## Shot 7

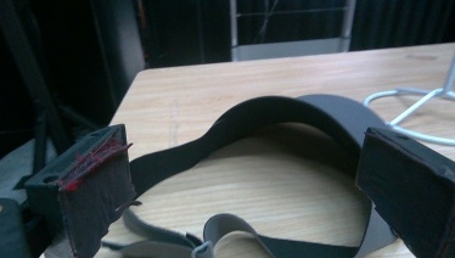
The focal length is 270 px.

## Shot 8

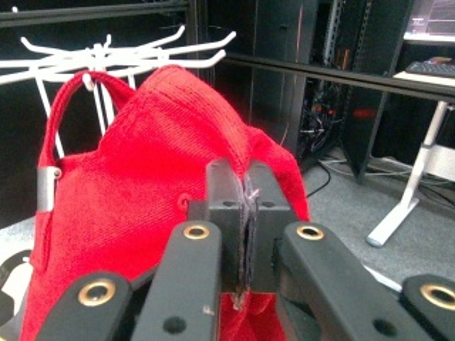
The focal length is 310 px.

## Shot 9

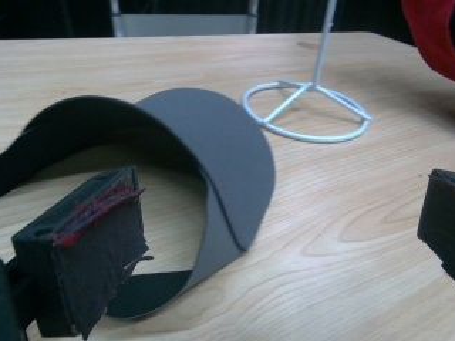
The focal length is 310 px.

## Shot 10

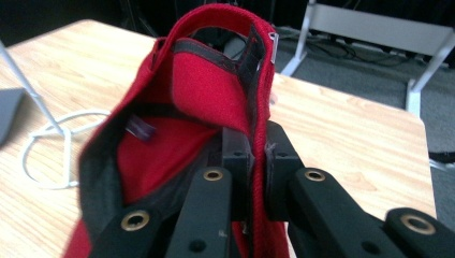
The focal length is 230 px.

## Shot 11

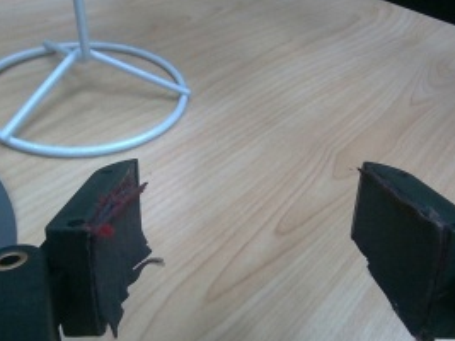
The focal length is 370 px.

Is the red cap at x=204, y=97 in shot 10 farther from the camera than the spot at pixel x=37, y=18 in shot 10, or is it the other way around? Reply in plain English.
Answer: Measured from the camera, the farther of the red cap at x=204, y=97 in shot 10 and the spot at pixel x=37, y=18 in shot 10 is the spot at pixel x=37, y=18 in shot 10.
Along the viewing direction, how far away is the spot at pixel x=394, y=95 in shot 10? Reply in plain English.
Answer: The spot at pixel x=394, y=95 in shot 10 sits 56.7 in from the camera.
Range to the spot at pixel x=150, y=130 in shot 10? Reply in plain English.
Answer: Seen from the camera, the spot at pixel x=150, y=130 in shot 10 lies at a depth of 6.6 in.
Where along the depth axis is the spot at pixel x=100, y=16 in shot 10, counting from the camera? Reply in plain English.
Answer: The spot at pixel x=100, y=16 in shot 10 lies at roughly 53.0 in from the camera.
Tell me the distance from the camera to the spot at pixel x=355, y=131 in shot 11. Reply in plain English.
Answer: The depth at the spot at pixel x=355, y=131 in shot 11 is 10.1 in.
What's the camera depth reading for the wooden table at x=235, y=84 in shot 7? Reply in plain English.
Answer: The wooden table at x=235, y=84 in shot 7 is at a depth of 17.0 in.
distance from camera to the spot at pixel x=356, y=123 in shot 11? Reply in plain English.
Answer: Relative to the camera, the spot at pixel x=356, y=123 in shot 11 sits at a depth of 10.4 in.
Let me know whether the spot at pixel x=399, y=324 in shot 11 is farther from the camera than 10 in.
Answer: No
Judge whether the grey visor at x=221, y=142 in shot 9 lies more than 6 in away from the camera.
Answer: Yes
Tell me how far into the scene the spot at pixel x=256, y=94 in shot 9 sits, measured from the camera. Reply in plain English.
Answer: Judging by eye, the spot at pixel x=256, y=94 in shot 9 is 14.2 in from the camera.
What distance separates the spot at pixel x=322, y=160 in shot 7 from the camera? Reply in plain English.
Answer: Looking through the camera, the spot at pixel x=322, y=160 in shot 7 is about 9.4 in away.
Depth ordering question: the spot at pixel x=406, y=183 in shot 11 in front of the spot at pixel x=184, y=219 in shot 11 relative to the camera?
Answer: Yes
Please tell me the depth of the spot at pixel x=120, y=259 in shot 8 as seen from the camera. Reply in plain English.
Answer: The distance from the camera to the spot at pixel x=120, y=259 in shot 8 comes out to 5.1 in.
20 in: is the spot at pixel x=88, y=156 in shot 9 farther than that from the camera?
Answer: No
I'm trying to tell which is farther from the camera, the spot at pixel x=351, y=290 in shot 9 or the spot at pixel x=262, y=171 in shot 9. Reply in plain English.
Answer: Measured from the camera, the farther of the spot at pixel x=351, y=290 in shot 9 and the spot at pixel x=262, y=171 in shot 9 is the spot at pixel x=262, y=171 in shot 9.
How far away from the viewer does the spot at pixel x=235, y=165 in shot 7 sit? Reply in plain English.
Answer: The estimated depth of the spot at pixel x=235, y=165 in shot 7 from the camera is 9.4 in.
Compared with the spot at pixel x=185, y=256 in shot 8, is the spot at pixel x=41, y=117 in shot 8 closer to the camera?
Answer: No
